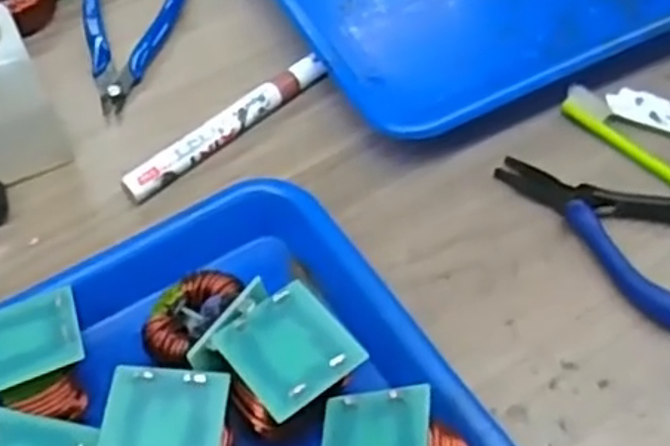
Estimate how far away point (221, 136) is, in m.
0.476
